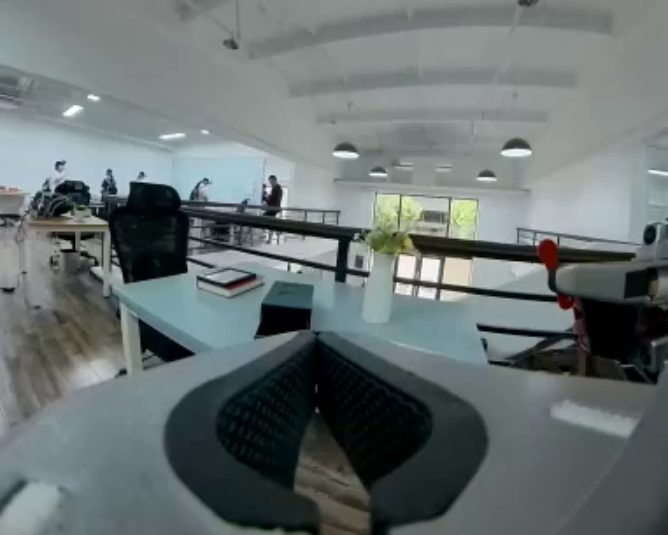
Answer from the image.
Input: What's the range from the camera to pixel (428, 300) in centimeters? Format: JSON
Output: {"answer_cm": 118}
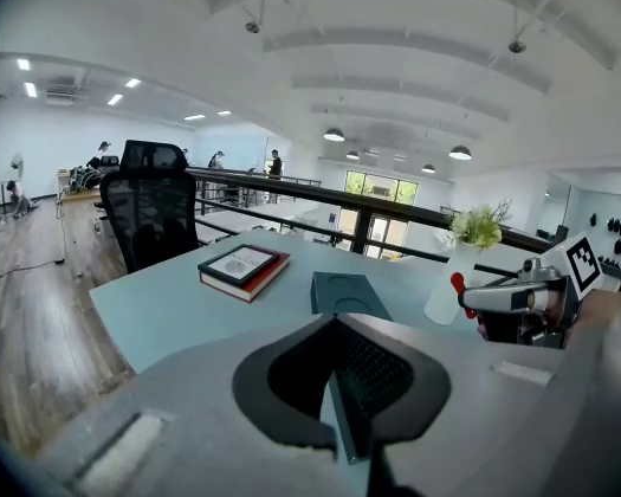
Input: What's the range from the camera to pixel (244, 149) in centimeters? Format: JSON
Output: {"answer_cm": 457}
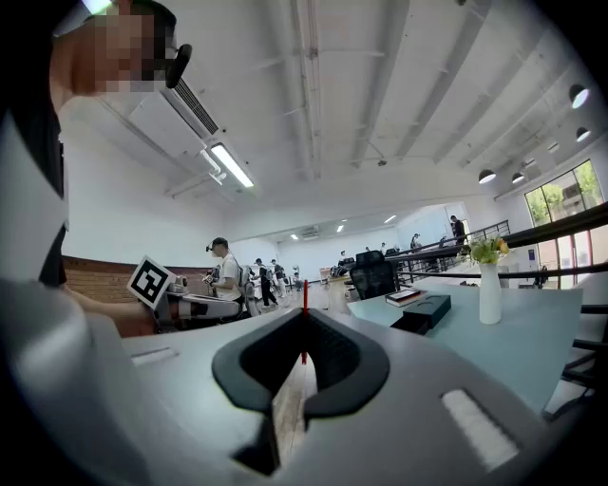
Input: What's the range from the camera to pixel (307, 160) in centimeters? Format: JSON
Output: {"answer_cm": 291}
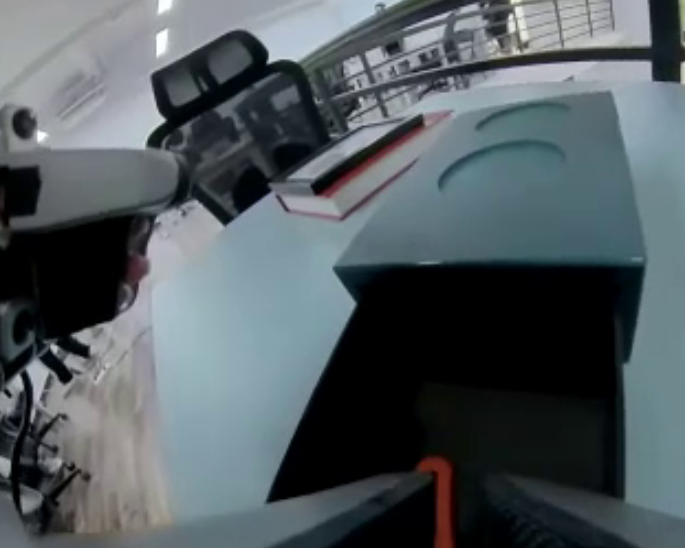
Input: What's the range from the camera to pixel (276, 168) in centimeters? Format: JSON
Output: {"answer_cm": 105}
